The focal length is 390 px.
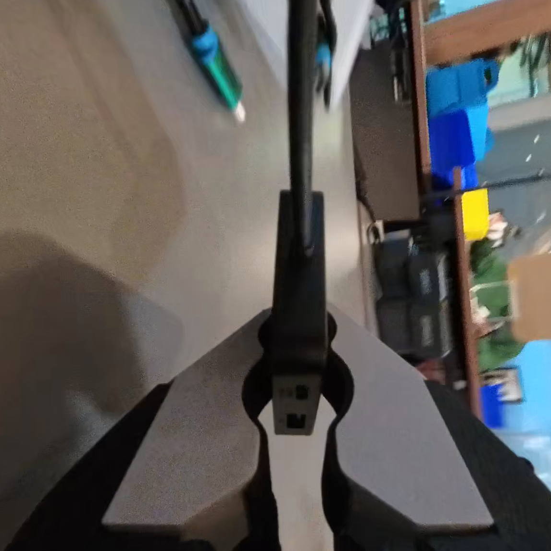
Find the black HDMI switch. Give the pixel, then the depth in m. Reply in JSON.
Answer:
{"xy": [296, 358], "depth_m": 0.086}

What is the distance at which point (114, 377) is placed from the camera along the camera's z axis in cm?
12.0

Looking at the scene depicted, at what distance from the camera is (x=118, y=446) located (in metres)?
0.07

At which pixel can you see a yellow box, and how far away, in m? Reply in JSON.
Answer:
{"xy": [475, 213], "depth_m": 1.827}

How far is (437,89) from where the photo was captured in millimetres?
2049

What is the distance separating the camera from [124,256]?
134mm

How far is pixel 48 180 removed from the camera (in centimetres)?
11.5

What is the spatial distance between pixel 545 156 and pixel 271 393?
14.339 ft

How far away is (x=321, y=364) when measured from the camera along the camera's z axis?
0.283 feet

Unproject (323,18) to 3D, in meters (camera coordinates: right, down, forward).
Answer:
(0.024, -0.116, 0.205)

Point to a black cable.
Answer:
[305, 79]

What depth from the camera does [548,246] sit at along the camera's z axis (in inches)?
133.27

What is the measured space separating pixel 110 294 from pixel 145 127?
6.5 centimetres

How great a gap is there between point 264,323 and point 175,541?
0.07 m

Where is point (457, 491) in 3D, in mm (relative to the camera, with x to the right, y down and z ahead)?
(32, 39, 61)

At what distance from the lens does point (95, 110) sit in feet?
0.44
